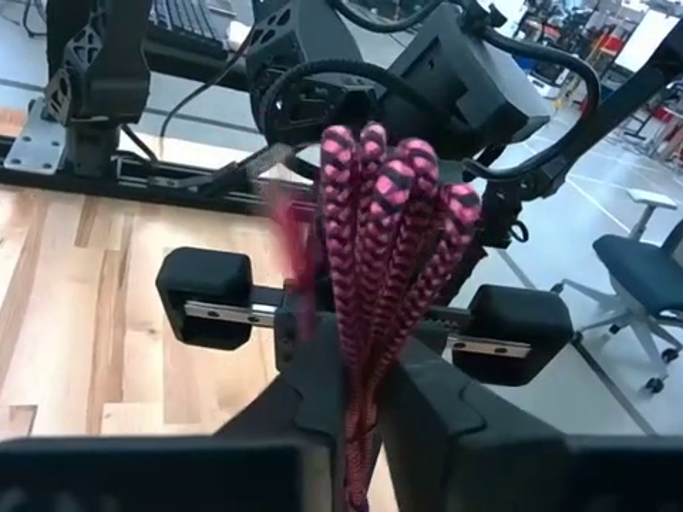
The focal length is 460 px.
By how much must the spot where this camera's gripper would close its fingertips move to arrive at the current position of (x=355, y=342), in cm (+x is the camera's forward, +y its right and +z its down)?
(-2.3, -0.2, -0.4)

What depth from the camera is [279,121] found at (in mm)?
275

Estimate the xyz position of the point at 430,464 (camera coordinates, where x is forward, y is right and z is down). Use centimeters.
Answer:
(6.5, 1.2, 2.9)

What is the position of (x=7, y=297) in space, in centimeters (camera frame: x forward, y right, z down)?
(37.8, -28.7, 3.6)

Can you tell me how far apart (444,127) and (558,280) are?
263.3 cm

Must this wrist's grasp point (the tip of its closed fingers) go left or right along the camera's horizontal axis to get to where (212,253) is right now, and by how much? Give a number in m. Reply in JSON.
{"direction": "left", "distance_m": 0.065}

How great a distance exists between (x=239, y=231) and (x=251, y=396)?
0.767ft

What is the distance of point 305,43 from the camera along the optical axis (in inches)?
10.55

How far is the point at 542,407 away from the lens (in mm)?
1783

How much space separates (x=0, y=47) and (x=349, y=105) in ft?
10.73

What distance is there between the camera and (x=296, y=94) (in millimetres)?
264

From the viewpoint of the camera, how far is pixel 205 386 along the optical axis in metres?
0.38

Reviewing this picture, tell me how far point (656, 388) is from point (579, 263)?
943 mm

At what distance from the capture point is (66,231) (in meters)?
0.46

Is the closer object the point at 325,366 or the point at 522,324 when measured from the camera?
the point at 325,366

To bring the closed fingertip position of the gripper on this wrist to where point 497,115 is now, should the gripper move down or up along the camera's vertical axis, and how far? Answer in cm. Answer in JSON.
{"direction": "up", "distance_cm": 8.7}

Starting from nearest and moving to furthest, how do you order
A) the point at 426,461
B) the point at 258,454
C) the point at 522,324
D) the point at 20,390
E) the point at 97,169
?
the point at 258,454 → the point at 426,461 → the point at 522,324 → the point at 20,390 → the point at 97,169

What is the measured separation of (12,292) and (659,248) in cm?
273.8

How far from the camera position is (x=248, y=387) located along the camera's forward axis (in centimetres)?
39.7

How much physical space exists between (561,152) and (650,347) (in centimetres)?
198.6

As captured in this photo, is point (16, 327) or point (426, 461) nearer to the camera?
point (426, 461)

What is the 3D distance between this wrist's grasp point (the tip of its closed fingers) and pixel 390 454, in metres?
0.03

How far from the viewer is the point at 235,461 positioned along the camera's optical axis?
1.35 inches

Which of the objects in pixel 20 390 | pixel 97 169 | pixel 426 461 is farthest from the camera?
pixel 97 169

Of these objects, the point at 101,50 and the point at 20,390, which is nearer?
the point at 20,390

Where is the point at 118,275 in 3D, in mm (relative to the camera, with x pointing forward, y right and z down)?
(442, -220, 19)

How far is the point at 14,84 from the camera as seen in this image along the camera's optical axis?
7.641 ft
